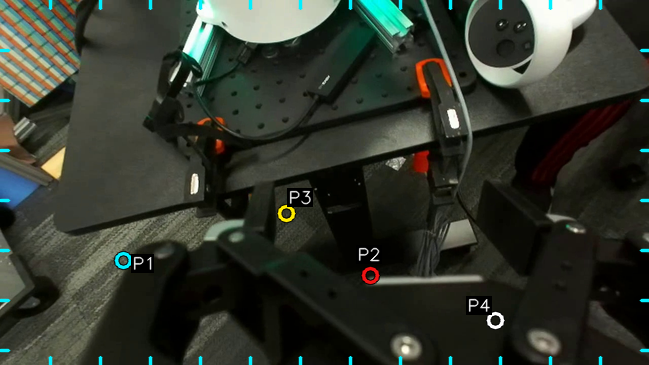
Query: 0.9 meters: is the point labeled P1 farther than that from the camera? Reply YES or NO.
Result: YES
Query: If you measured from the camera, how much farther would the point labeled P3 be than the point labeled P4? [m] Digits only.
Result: 1.107
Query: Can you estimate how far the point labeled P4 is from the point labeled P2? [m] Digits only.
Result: 0.982
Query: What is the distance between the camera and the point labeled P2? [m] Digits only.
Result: 1.026
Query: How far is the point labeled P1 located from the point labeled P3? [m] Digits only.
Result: 0.561
